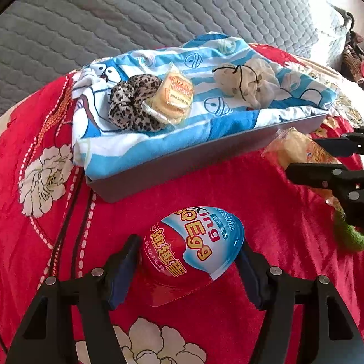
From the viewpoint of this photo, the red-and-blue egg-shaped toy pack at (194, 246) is 8.3 cm away.
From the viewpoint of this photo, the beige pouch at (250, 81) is 18.4 cm away.
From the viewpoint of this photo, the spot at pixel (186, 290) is 8.6 cm away.
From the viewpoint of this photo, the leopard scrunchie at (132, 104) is 18.3 cm away.
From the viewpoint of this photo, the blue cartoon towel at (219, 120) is 13.1 cm away.
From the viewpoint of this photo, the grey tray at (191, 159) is 14.4 cm away.
